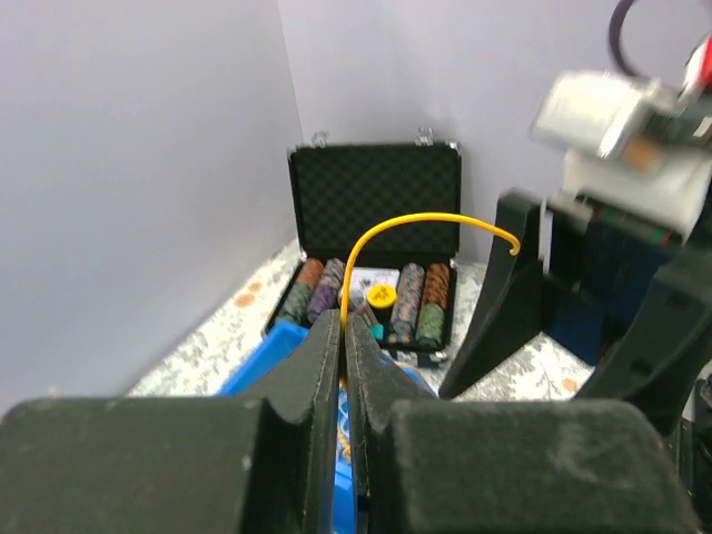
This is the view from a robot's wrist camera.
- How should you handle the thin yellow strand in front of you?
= Grip it gently but firmly, and move slowly so it doesn't snag or kink.
- Where along the depth axis is the spot at 412,137, counting from the camera? Measure in cm. Number only.
= 77.9
- Which of the spot at 85,59 and the open black case at pixel 376,200 is at the greater distance from the camera?
= open black case at pixel 376,200
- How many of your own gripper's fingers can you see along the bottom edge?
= Two
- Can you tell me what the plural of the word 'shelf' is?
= Shelves
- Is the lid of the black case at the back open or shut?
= Open
